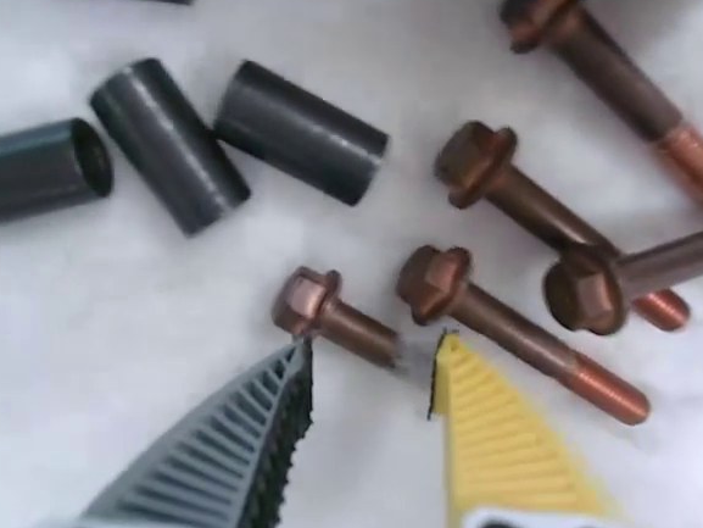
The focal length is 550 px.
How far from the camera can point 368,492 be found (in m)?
0.149

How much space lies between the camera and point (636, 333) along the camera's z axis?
0.143 metres

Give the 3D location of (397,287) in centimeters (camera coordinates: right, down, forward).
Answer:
(1.1, 0.5, 13.0)

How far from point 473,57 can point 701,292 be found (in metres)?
0.083

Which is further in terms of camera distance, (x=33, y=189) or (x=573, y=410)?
(x=573, y=410)

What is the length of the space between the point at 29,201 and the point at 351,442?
0.311ft

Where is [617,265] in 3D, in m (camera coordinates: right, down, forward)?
(0.056, 0.000, 0.117)

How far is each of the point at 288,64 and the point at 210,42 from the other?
0.018m

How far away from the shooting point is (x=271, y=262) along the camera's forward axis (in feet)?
0.438

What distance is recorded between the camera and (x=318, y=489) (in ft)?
0.484

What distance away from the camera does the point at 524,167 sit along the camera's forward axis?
13.1cm

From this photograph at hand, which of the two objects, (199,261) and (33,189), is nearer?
(33,189)

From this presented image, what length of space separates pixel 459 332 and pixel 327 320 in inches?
1.40

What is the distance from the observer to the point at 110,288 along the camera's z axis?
0.133 m

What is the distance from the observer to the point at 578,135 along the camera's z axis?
0.130 m

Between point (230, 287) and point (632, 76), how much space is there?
0.331 feet

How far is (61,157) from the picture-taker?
11.0 centimetres

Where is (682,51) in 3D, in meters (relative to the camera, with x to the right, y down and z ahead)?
(0.076, -0.049, 0.127)

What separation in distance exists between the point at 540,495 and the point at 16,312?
0.400ft

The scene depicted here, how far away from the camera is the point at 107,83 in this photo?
0.109 metres
